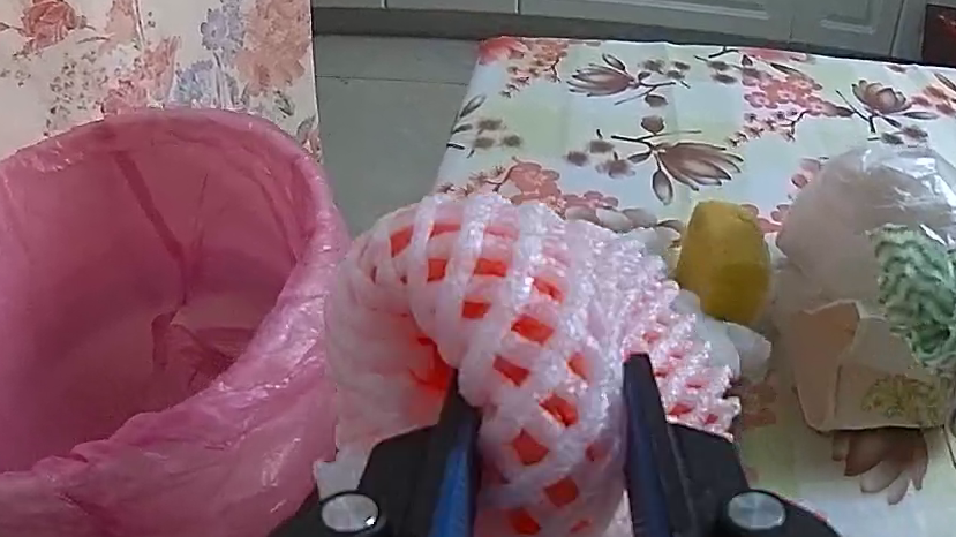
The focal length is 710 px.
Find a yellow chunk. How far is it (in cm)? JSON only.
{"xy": [727, 250], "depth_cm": 27.6}
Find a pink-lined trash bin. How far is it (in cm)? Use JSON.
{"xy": [92, 354], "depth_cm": 37.4}
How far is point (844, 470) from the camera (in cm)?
26.7
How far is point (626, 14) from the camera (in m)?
1.835
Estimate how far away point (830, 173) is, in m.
0.259
